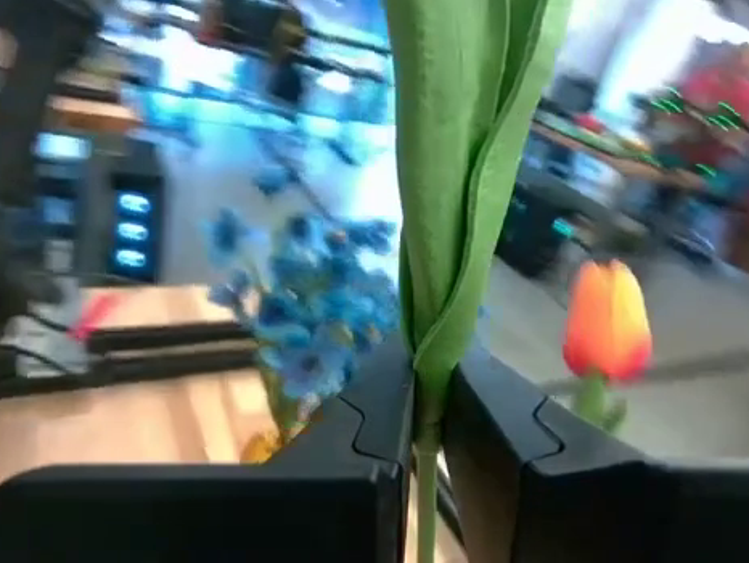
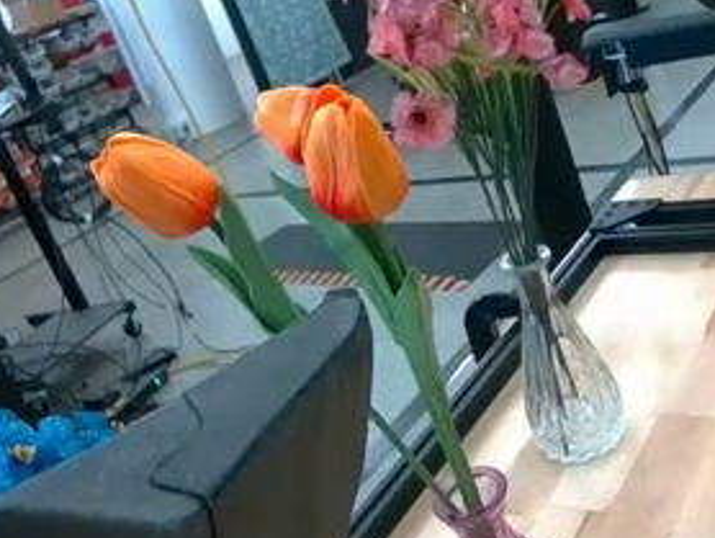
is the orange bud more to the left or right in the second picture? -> Left.
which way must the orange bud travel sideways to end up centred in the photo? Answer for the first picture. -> Left.
